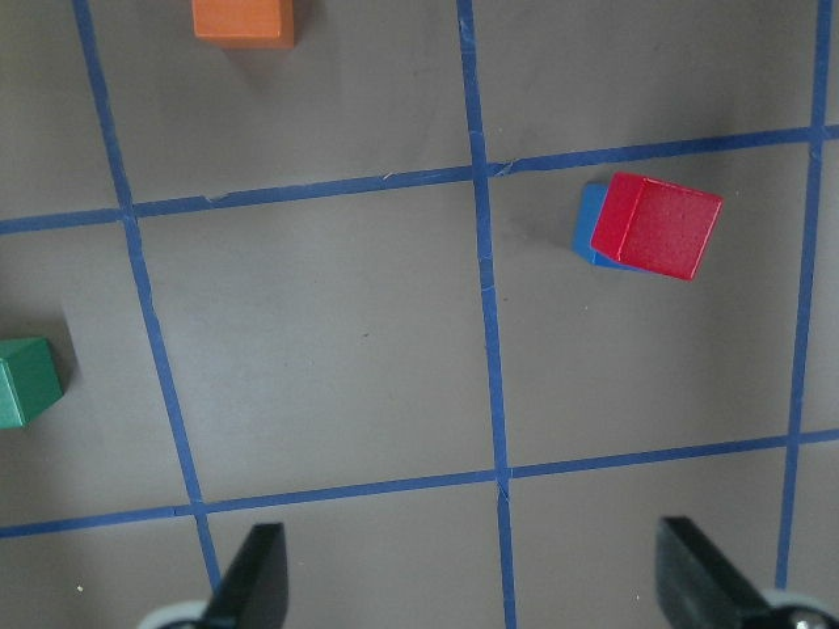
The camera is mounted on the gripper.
Operator: Does the red block near (653,228) measure narrower than 3 centimeters?
Robot: No
Operator: How must the red block near (653,228) translate in the camera frame (left/right, up/down, forward/back) to arrive where the blue block near (595,190) is?
Robot: Left: 1.4 centimeters; up: 3.4 centimeters; forward: 6.3 centimeters
